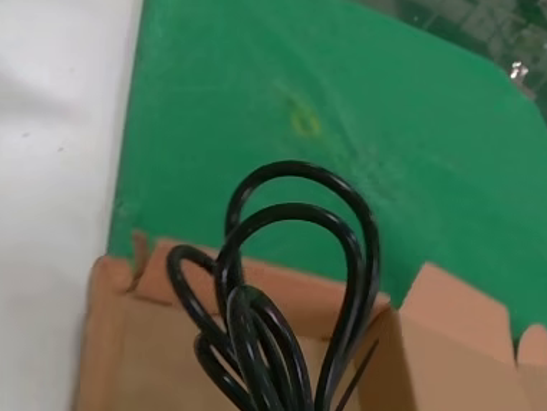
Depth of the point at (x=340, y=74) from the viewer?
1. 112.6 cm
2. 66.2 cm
2

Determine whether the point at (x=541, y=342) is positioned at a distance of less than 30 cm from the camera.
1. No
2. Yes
1

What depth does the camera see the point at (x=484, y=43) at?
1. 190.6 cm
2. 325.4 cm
2

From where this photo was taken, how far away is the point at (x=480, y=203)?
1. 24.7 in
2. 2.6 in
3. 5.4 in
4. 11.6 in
1

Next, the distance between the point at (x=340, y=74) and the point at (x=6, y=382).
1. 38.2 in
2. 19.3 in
2

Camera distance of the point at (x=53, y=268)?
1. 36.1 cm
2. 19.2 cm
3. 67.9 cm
1

